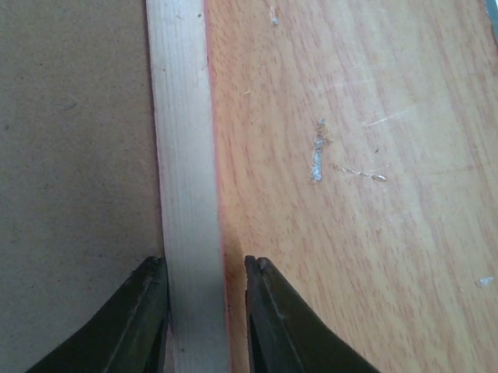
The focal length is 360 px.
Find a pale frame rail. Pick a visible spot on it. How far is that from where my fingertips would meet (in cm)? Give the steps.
Where the fingertips would meet: at (208, 278), depth ≈ 9.5 cm
Pale frame rail: at (181, 118), depth ≈ 10.2 cm
Ahead = object depth − fingertip depth = 10.2 − 9.5 = 0.7 cm
Right of the fingertips ≈ -0.7 cm
Down from the fingertips ≈ -4.3 cm
Distance = √(ahead² + right² + down²) = √(0.7² + (-0.7)² + (-4.3)²) = 4.4 cm
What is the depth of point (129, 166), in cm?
10.5
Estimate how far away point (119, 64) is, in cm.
10.4
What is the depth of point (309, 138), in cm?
10.5
